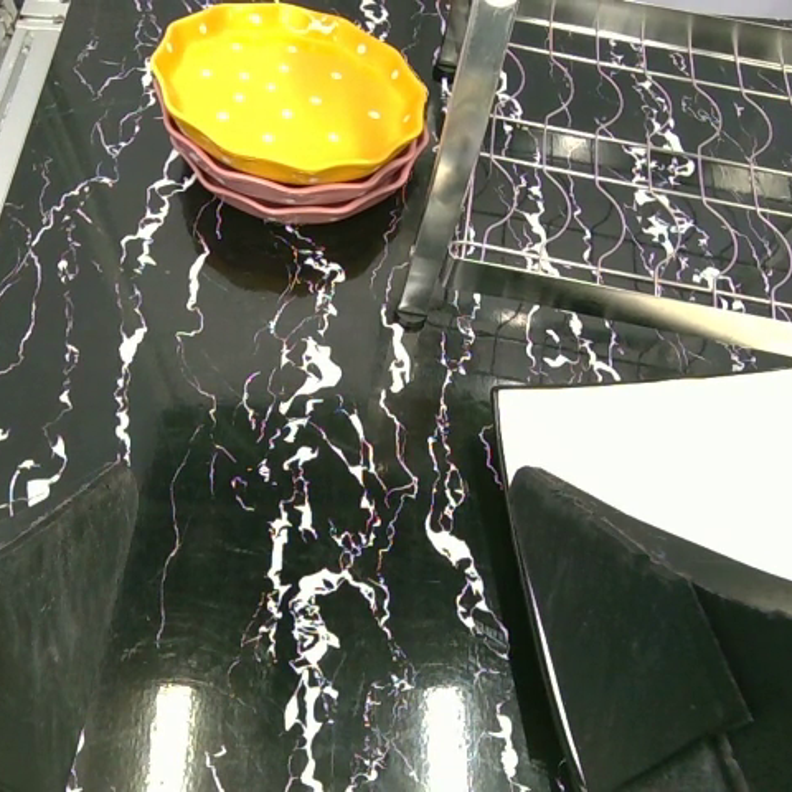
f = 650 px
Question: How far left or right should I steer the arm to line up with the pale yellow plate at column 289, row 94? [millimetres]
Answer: left: 36 millimeters

